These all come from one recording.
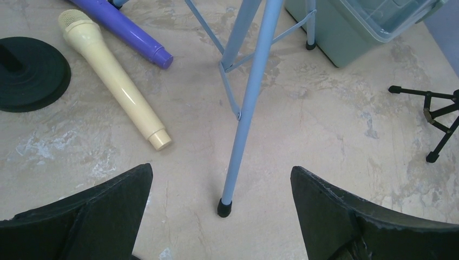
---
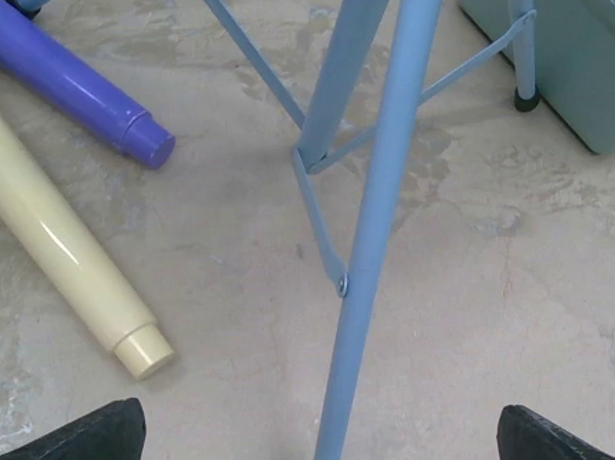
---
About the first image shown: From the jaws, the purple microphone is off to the left as seen in the photo.
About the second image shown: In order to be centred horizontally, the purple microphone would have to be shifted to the right.
